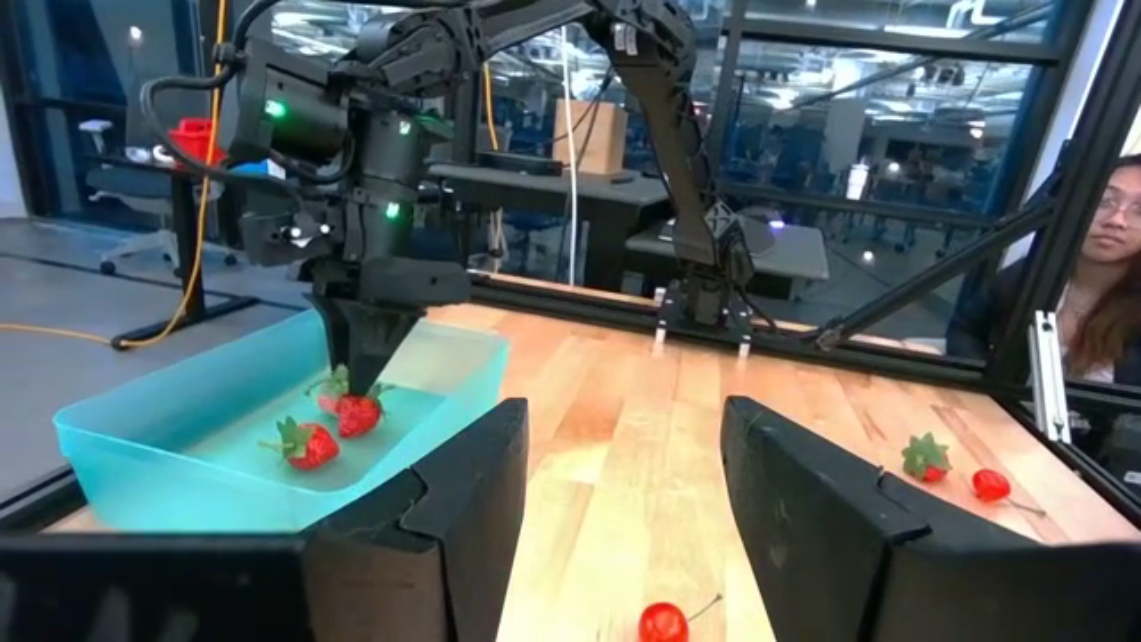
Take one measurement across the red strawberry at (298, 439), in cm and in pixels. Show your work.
Real span ≈ 4.3 cm
Opposite edges: (277, 425), (328, 461)
Span in pixels = √((328 - 277)² + (461 - 425)²) = 62 px
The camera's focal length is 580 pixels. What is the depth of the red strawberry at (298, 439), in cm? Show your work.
Distance from the camera = focal length · real span / span in pixels = 580 · 4.3 / 62 = 40.2 cm
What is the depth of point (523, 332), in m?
0.733
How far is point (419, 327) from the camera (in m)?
0.536
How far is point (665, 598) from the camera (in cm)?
33.1
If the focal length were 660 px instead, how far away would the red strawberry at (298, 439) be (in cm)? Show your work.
Distance from the camera = focal length · real span / span in pixels = 660 · 4.3 / 62 = 45.8 cm
